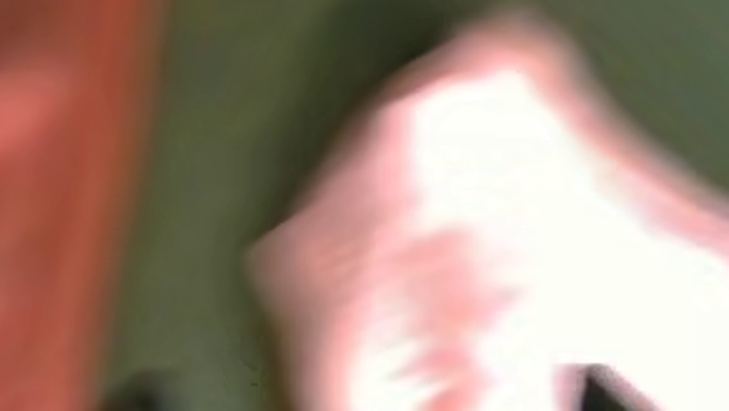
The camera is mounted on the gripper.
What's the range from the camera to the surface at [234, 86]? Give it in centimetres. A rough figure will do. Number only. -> 19
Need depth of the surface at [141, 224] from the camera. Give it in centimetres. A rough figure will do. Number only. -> 18
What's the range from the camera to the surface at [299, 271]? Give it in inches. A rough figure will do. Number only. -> 8
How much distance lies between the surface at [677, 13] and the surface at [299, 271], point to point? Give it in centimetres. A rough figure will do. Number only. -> 15
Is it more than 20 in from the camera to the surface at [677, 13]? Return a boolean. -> false
